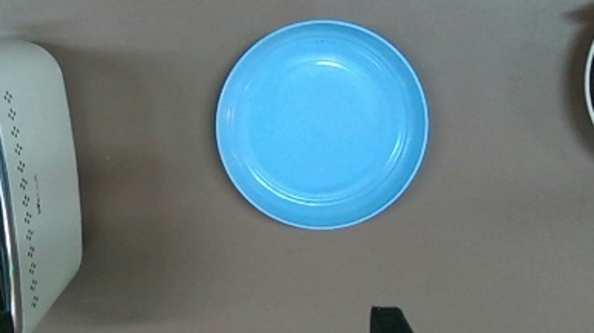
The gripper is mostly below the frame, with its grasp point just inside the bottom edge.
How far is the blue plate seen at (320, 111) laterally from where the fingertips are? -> right: 3.6 in
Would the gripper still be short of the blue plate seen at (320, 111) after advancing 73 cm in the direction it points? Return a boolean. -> false
